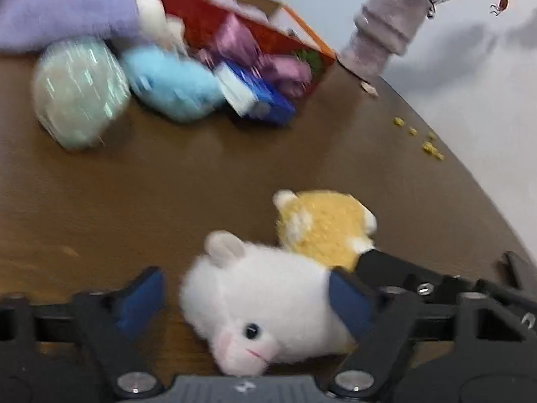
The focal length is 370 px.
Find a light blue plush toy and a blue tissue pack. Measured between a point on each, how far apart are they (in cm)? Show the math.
Light blue plush toy: pixel (178, 88), depth ~ 27.2 cm
Blue tissue pack: pixel (247, 92), depth ~ 31.5 cm
Difference across the image ~ 5.3 cm
Depth difference = 31.5 - 27.2 = 4.3 cm
Straight-line distance = sqrt(difference across the image**2 + depth difference**2) = sqrt(5.3**2 + 4.3**2) = 6.8 cm
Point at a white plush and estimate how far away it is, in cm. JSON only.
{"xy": [267, 290], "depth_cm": 13.9}
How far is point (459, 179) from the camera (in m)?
0.625
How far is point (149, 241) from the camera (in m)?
0.197
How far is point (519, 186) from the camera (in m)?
0.615
